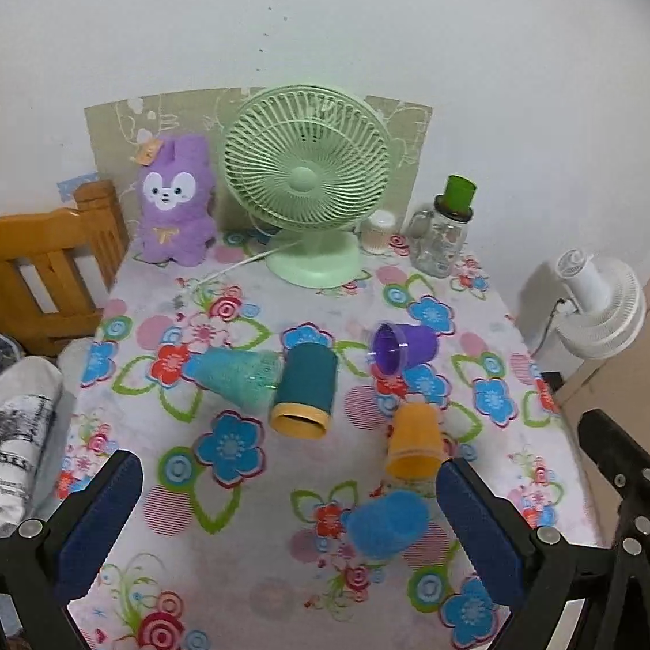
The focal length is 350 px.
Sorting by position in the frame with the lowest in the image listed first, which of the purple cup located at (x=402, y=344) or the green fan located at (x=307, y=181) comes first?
The purple cup.
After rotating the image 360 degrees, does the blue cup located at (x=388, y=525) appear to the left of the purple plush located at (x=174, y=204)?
No.
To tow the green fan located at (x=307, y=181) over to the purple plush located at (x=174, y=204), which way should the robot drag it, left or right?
Left.
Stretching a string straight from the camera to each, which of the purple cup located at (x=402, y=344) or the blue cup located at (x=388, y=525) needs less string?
The blue cup.
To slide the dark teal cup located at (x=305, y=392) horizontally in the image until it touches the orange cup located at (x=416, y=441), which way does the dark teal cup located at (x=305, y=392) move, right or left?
Right.
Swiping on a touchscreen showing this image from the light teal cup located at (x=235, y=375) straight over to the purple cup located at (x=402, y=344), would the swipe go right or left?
Right.
